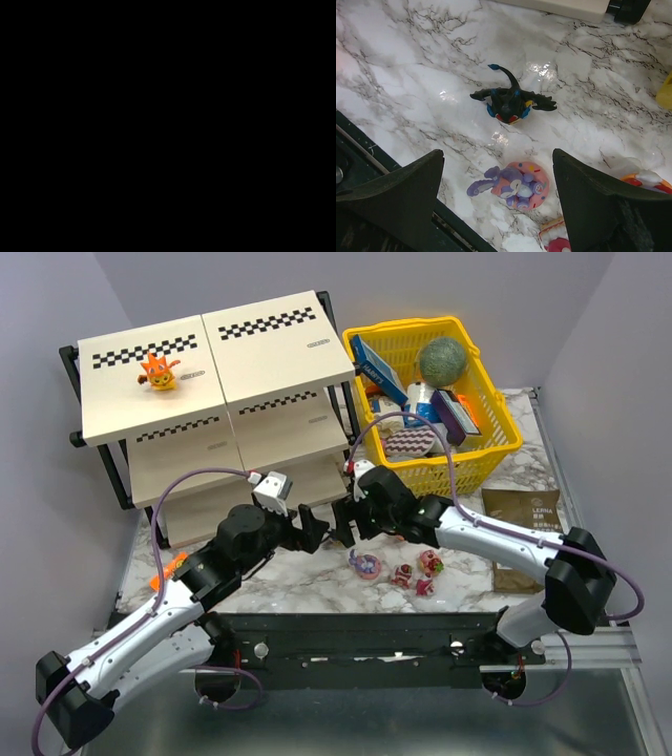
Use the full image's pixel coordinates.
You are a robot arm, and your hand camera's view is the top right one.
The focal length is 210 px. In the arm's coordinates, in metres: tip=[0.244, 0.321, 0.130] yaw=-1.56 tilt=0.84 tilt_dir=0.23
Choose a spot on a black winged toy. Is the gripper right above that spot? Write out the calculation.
Black winged toy: pixel (512, 105)
Where the gripper would land: (521, 137)
Error right in the picture ≈ 0.000 m
Error up in the picture ≈ 0.038 m
Picture right, in the arm's axes = (cos(yaw), sin(yaw)) = (cos(-1.56), sin(-1.56)) = (0.011, -1.000)
Picture up, in the arm's axes = (-sin(yaw), cos(yaw)) = (1.000, 0.011)
Move = error right × picture right + error up × picture up = 0.000 × (0.011, -1.000) + 0.038 × (1.000, 0.011) = (0.038, 0.000) m
Target = tip + move = (0.244, 0.321) + (0.038, 0.000) = (0.282, 0.321) m
Distance to move = √(0.038² + 0.000²) = 0.038 m
Lined up (within 0.02 m)? 0.038 ≥ 0.02, so no
